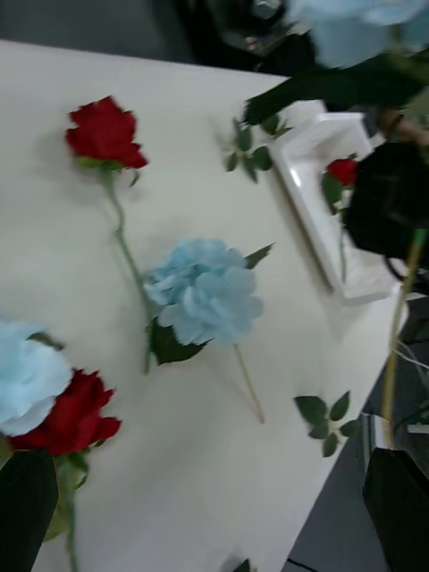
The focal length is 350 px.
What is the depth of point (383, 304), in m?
0.92
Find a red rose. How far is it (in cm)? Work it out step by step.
Location: (103, 130)
Edge pixels: (72, 147), (135, 129)
Size in the image = √((135 − 72)² + (147 − 129)²) = 66 px
Real size ≈ 7.3 cm
Depth = focal length × real size ÷ size in the image = 350 × 7.3 ÷ 66 = 38.7 cm
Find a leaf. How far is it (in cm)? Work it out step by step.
Location: (339, 409)
Edge pixels: (330, 419), (350, 399)
Size in the image = √((350 − 330)² + (419 − 399)²) = 28 px
Real size ≈ 5.0 cm
Depth = focal length × real size ÷ size in the image = 350 × 5.0 ÷ 28 = 62.5 cm
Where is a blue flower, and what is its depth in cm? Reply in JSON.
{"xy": [30, 380], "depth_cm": 23.9}
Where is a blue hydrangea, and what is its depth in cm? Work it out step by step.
Location: (201, 290)
Edge pixels: (174, 330), (242, 257)
Size in the image = √((242 − 174)² + (330 − 257)²) = 100 px
Real size ≈ 10.7 cm
Depth = focal length × real size ÷ size in the image = 350 × 10.7 ÷ 100 = 37.4 cm
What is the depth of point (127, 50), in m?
1.60
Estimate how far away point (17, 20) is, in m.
1.26
